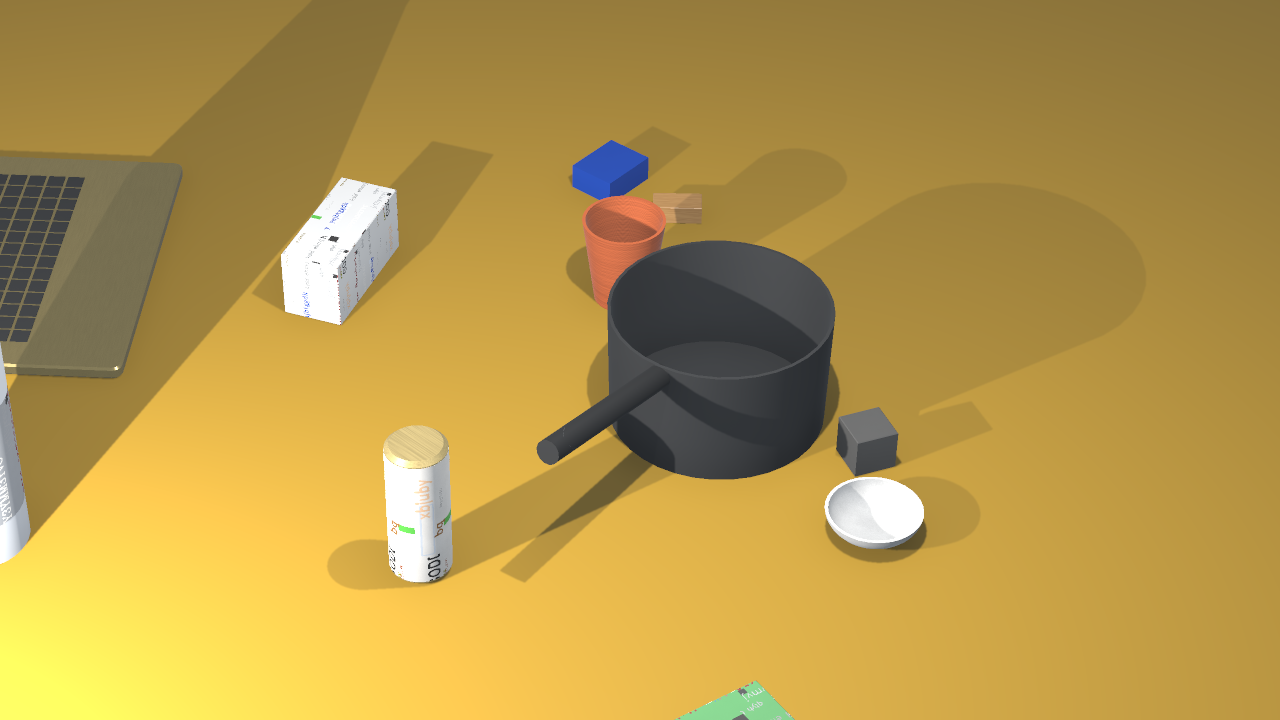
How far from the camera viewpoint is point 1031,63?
2.923 m

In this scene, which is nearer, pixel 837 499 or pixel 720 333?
pixel 837 499

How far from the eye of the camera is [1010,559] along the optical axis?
2.310 m

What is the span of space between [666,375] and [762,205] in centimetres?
43.4

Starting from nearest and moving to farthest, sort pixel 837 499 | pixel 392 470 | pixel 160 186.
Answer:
pixel 392 470 → pixel 837 499 → pixel 160 186

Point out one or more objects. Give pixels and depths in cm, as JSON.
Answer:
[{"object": "can", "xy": [418, 503], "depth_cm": 221.4}, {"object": "box", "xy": [340, 251], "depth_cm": 252.2}]

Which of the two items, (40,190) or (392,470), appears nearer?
(392,470)

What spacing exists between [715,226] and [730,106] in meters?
0.215

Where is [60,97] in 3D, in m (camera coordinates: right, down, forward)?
(-0.602, -0.273, 2.838)

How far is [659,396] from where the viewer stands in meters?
2.343

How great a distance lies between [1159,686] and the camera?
7.204 feet

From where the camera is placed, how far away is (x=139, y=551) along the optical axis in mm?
2299

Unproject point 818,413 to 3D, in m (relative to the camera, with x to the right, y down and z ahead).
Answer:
(0.157, 0.047, 2.408)

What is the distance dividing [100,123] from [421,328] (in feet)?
1.588

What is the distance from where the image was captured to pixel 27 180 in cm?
269.9

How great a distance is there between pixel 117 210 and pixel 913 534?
2.863ft

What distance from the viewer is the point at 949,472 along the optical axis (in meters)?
2.397

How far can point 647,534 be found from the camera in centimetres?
232.7
